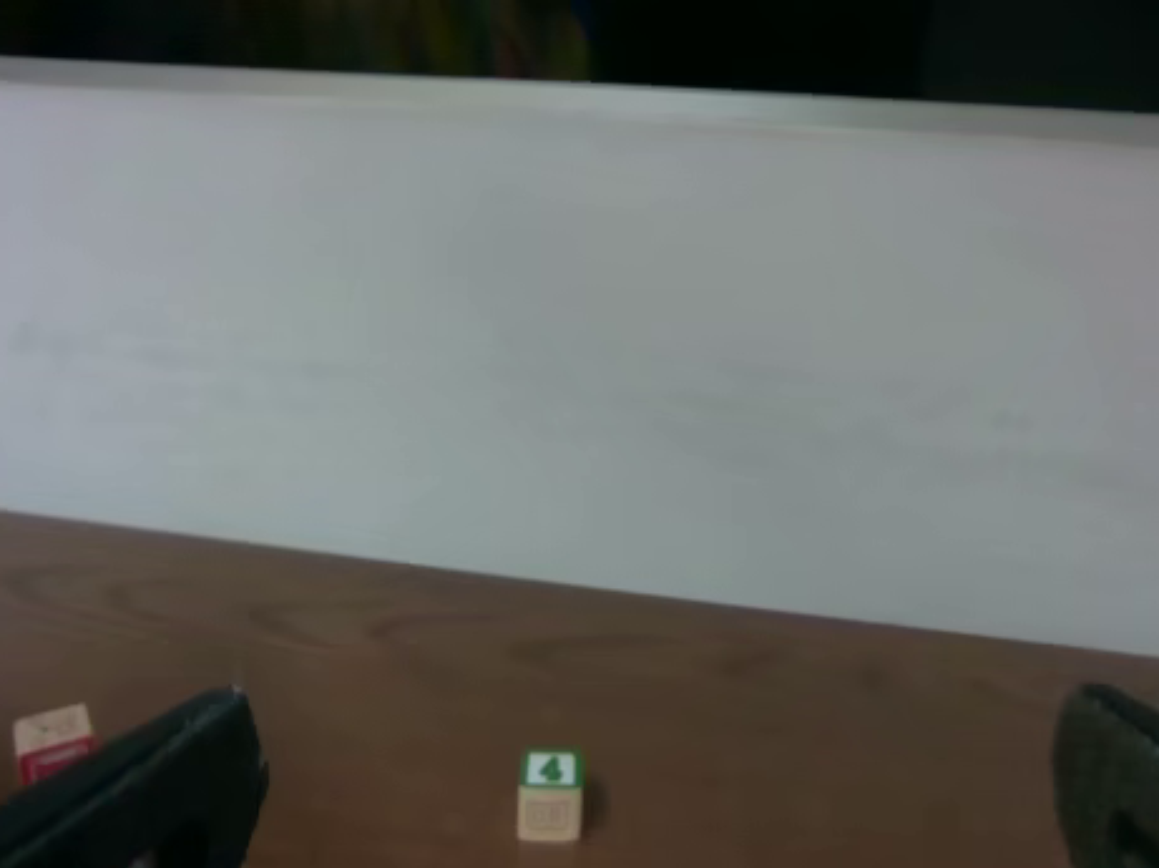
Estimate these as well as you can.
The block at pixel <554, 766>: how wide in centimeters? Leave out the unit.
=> 2.9
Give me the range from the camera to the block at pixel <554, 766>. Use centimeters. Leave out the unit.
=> 39.6
